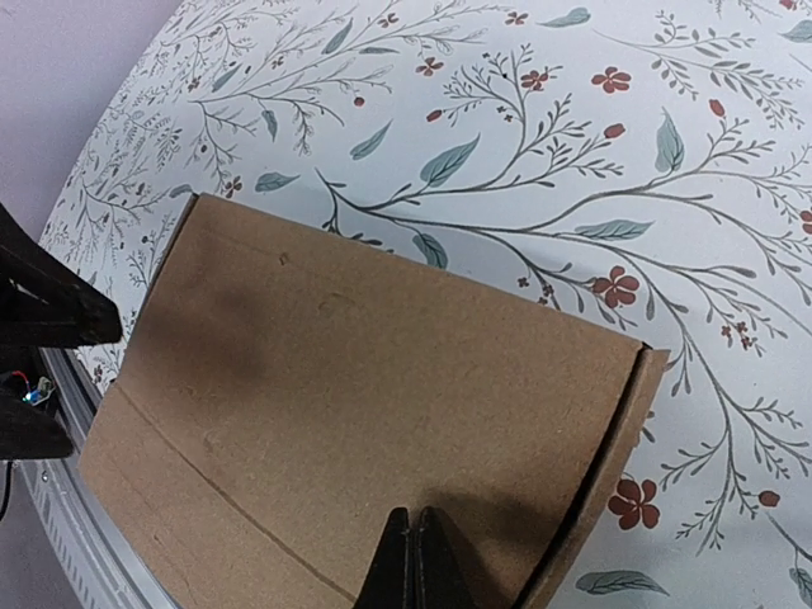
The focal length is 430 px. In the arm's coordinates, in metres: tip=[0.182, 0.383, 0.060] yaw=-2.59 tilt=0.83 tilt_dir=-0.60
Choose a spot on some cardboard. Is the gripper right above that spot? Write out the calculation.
Cardboard: pixel (317, 381)
Going straight down, the gripper lands at: (474, 495)
Error right in the image ~ -0.030 m
Error up in the image ~ 0.037 m
Image right, in the arm's axes = (cos(yaw), sin(yaw)) = (cos(-2.59), sin(-2.59)) = (-0.852, -0.524)
Image up, in the arm's axes = (-sin(yaw), cos(yaw)) = (0.524, -0.852)
Move = error right * image right + error up * image up = -0.030 * (-0.852, -0.524) + 0.037 * (0.524, -0.852) = (0.045, -0.016) m
New position = tip + move = (0.182, 0.383) + (0.045, -0.016) = (0.227, 0.367) m
Distance to move = sqrt(0.045**2 + (-0.016)**2) = 0.048 m
Lined up (within 0.02 m)? 0.048 >= 0.02, so no
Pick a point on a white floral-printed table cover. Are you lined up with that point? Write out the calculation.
White floral-printed table cover: pixel (596, 159)
Going straight down, the gripper lands at: (474, 495)
Error right in the image ~ 0.059 m
Error up in the image ~ 0.120 m
Image right, in the arm's axes = (cos(yaw), sin(yaw)) = (cos(-2.59), sin(-2.59)) = (-0.852, -0.524)
Image up, in the arm's axes = (-sin(yaw), cos(yaw)) = (0.524, -0.852)
Move = error right * image right + error up * image up = 0.059 * (-0.852, -0.524) + 0.120 * (0.524, -0.852) = (0.013, -0.133) m
New position = tip + move = (0.182, 0.383) + (0.013, -0.133) = (0.195, 0.250) m
Distance to move = sqrt(0.013**2 + (-0.133)**2) = 0.134 m
Lined up (within 0.02 m)? 0.134 >= 0.02, so no
